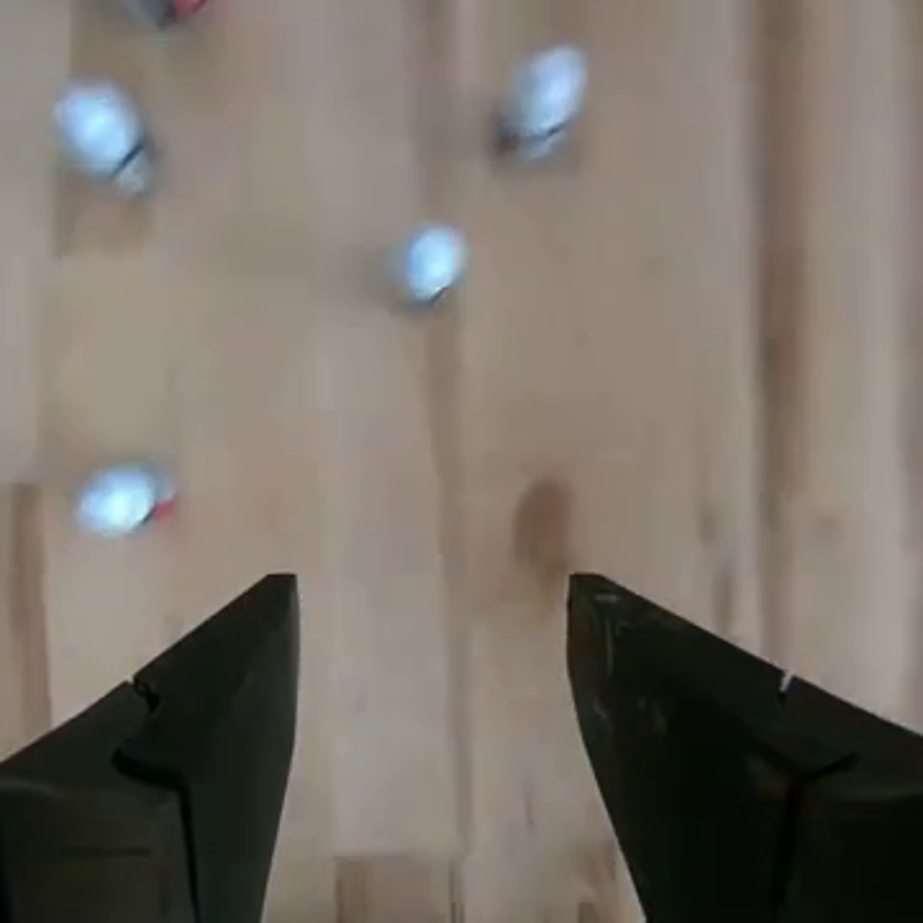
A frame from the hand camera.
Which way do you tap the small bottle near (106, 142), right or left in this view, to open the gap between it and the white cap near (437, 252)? Left.
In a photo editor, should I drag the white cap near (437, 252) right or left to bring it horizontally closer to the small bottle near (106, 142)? Left.
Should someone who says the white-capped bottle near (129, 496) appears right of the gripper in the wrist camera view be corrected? Yes.
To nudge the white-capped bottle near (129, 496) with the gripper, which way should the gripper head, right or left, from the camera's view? Left.
